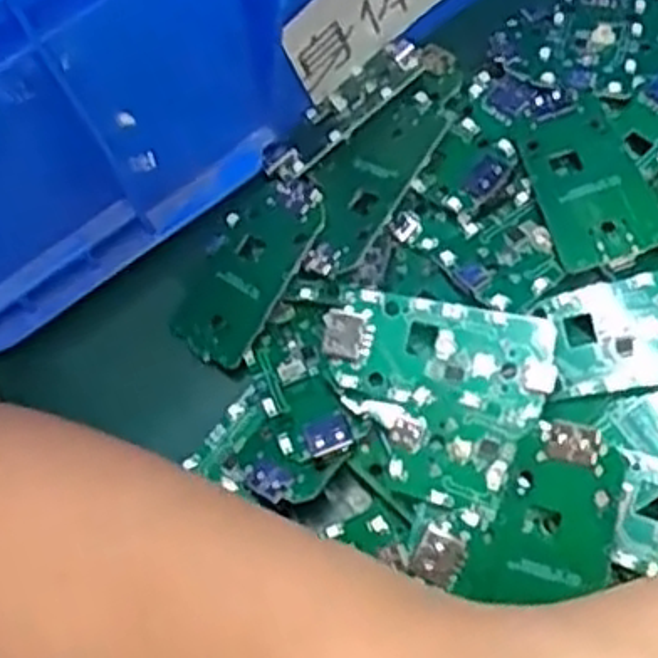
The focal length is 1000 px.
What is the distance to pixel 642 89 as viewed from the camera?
0.318 meters

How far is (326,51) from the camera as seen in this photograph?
12.91 inches

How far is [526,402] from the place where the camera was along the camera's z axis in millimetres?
276

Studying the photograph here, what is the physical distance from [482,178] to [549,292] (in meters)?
0.043

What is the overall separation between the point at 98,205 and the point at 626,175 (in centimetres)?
16.2

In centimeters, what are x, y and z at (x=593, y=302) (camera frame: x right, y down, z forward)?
(7.5, -0.7, 28.3)

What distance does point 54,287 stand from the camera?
319mm

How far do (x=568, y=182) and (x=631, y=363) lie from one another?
0.195 ft

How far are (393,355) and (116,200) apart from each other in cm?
10.3

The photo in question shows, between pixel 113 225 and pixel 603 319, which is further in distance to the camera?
pixel 113 225

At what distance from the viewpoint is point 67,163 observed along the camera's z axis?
0.290m

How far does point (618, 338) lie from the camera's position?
27.8 cm

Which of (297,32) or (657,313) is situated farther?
(297,32)

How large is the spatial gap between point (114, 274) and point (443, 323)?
4.46 inches

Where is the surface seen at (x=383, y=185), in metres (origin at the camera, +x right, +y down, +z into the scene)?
(0.017, -0.045, 0.313)

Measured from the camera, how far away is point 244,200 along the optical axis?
13.10 inches

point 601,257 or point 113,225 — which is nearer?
point 601,257

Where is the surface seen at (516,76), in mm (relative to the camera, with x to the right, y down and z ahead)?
(61, -83, 325)

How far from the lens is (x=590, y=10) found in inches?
13.51

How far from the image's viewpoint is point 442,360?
0.917 feet

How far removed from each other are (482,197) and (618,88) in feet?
0.196
